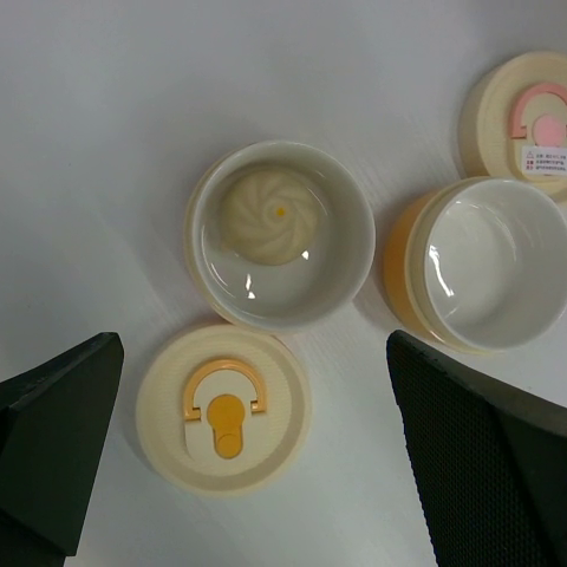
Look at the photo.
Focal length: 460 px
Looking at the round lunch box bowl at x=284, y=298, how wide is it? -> 11.0cm.
